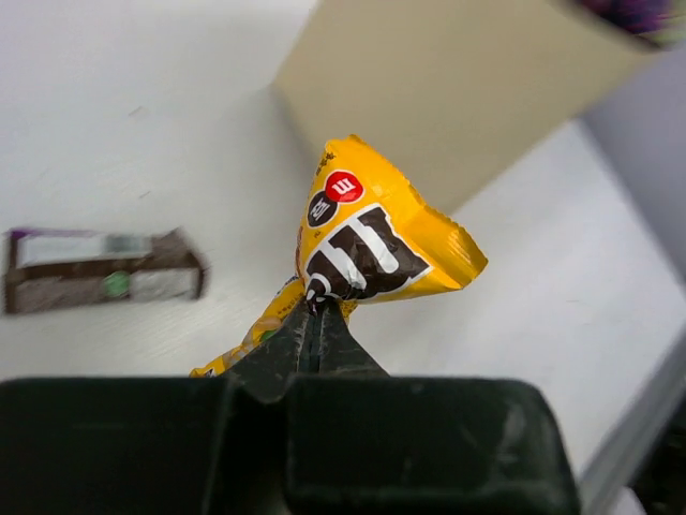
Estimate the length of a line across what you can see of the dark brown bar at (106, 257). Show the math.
True size ~ 5.3 cm
Opposite edges: (106, 232), (106, 304)
Apparent size = 304 - 232 = 72 px
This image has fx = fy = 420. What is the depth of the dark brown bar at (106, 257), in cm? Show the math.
Depth = focal length * true size / apparent size = 420 * 5.3 / 72 = 30.9 cm
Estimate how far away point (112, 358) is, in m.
0.304
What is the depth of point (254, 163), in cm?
39.5
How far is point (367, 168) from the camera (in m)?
0.136
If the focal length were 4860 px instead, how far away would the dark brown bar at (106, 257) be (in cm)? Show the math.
Depth = focal length * true size / apparent size = 4860 * 5.3 / 72 = 357.8 cm
